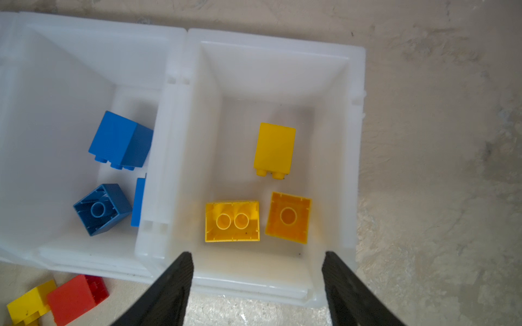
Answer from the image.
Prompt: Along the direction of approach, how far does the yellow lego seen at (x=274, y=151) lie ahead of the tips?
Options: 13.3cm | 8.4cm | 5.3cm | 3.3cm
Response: 8.4cm

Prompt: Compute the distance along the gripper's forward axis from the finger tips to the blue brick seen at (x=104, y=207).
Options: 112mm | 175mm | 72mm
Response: 72mm

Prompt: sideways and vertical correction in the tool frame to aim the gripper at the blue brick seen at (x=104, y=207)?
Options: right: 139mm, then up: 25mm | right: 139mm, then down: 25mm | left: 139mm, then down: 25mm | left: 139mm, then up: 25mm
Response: left: 139mm, then down: 25mm

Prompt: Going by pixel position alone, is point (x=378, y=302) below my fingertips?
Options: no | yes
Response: yes

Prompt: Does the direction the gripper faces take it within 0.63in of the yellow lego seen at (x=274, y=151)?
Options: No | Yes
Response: No

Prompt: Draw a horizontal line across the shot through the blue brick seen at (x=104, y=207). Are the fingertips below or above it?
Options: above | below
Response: below

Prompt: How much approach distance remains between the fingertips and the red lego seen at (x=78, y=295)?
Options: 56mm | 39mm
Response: 39mm

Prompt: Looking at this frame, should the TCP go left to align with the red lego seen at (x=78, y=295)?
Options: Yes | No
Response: Yes

